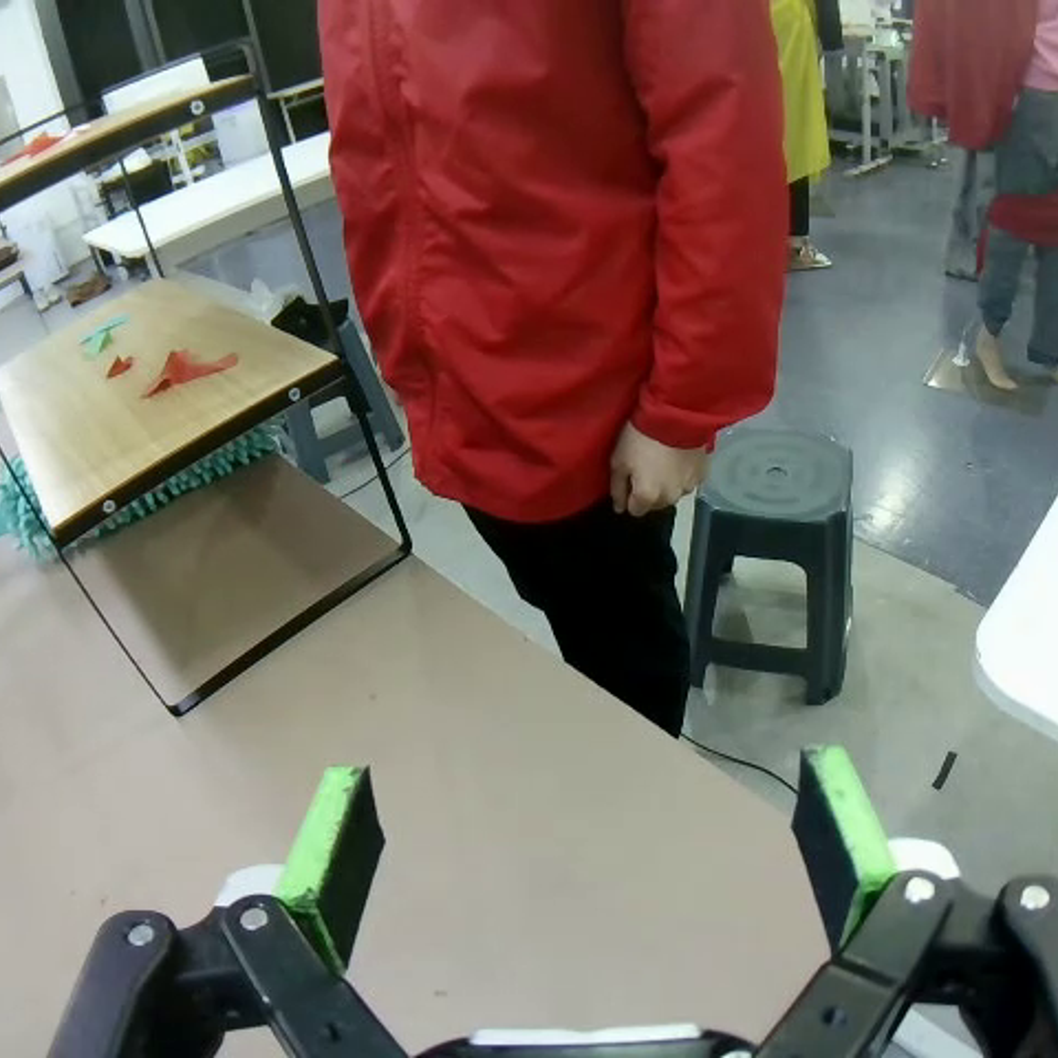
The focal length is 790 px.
Q: How much is the width of the dark stool at (x=776, y=497)? Tell me briefly.
A: Around 27.4 cm across.
Q: The dark stool at (x=776, y=497) — how long is it? Tell me briefly.
A: Roughly 43.7 cm at its longest.
Q: How far is the red jacket at (x=560, y=170) from where the picture was taken? Tell me briefly.
A: 49.1 cm.
